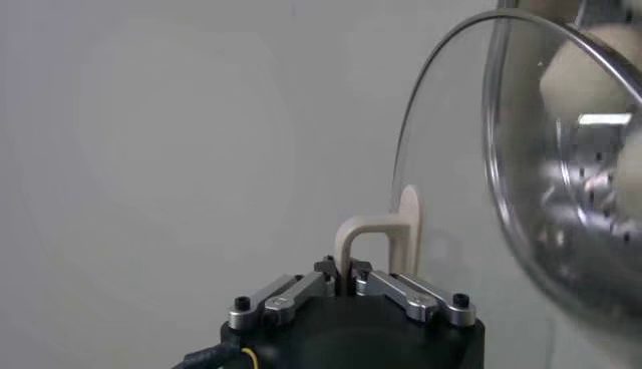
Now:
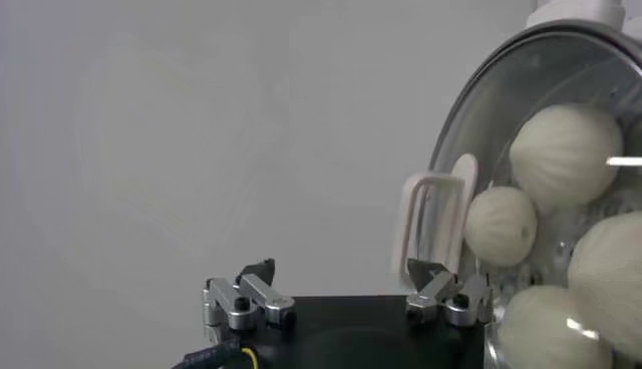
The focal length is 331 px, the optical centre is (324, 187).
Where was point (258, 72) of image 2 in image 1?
out of view
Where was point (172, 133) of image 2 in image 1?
[207, 77]
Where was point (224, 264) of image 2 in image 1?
[278, 203]
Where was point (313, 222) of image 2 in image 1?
[363, 147]
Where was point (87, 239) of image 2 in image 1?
[147, 195]
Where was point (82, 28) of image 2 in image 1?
out of view
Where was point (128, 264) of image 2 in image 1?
[188, 214]
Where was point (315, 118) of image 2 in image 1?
[351, 34]
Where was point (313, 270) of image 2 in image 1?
[370, 197]
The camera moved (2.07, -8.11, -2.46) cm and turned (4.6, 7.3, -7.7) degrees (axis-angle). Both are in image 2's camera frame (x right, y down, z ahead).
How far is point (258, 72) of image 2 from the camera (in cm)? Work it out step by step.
In image 1: out of view, so can't triangulate
Depth ≈ 57.2 cm
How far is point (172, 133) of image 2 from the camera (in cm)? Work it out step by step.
In image 1: (207, 77)
Lens distortion: small
Without the rotation = (207, 77) rotated by (-4.6, -7.3, 7.7) degrees = (176, 83)
Shift in y = 83 − 133 = -50 px
Pixels from centre = 83 − 187 = -104 px
Depth = (focal length × move down − pixels from centre × move ahead) ÷ shift = (331 × (-8.11) − (-104) × (-2.46)) ÷ (-50) = (-2684.41 − 255.84) ÷ (-50) = -2940.25 ÷ (-50) = 58.8 cm
